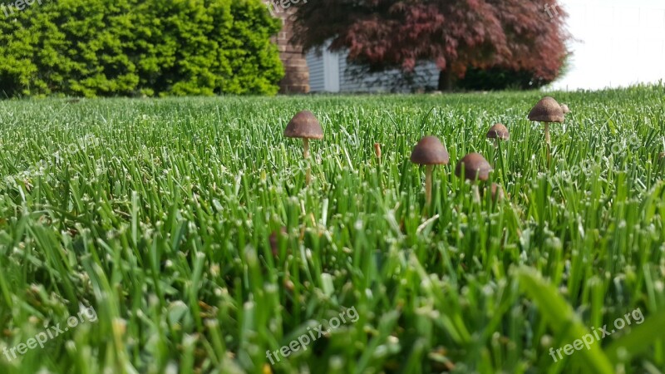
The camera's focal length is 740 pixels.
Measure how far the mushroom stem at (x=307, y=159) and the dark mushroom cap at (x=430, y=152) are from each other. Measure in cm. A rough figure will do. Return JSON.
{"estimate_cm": 11}
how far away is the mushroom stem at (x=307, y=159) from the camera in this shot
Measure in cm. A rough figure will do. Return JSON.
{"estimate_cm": 47}
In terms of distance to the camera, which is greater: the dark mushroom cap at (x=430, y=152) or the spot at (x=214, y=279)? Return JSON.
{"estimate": "dark mushroom cap at (x=430, y=152)"}
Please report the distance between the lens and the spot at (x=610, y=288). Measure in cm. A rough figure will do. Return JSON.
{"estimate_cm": 31}
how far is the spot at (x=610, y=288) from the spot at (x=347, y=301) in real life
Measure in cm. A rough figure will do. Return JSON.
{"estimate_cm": 11}
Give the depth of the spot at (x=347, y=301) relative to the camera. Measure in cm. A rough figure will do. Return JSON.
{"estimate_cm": 31}
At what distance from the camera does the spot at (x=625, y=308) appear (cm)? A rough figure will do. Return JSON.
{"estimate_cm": 30}
